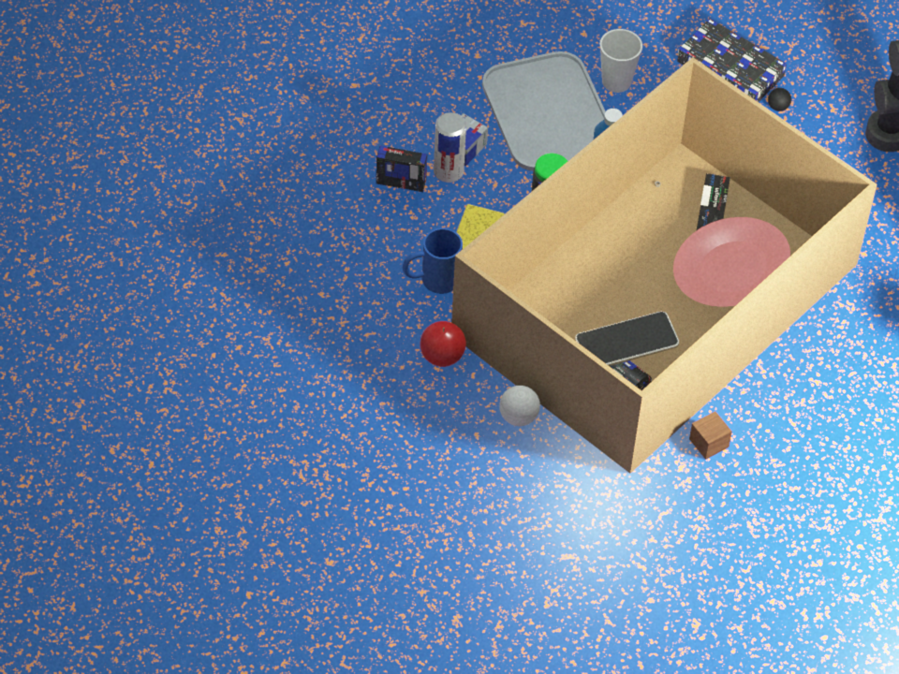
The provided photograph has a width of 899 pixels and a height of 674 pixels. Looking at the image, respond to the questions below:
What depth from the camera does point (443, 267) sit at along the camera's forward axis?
4.77m

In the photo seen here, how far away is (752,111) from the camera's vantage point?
4.83 metres

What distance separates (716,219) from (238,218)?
82.6 centimetres

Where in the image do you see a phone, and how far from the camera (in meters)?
(630, 339), 4.688 meters

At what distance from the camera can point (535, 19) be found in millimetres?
5205

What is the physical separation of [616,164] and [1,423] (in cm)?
113.3

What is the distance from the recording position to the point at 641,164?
495.7 centimetres

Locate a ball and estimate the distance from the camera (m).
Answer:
(779, 99), 5.061 m

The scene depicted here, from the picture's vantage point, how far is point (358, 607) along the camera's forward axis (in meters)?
4.46

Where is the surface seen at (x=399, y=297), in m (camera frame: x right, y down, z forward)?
(-0.085, -0.068, 4.822)

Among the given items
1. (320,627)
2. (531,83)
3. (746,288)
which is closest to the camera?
(320,627)

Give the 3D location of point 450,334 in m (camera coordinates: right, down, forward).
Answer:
(0.002, -0.004, 4.694)

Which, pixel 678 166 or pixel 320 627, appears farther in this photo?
pixel 678 166

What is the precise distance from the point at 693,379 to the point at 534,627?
0.49 m

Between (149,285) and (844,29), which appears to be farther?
(844,29)

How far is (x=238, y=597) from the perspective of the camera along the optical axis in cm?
446.6

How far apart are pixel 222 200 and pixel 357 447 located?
1.855ft

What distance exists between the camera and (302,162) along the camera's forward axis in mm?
4988

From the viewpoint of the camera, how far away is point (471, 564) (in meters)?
4.52
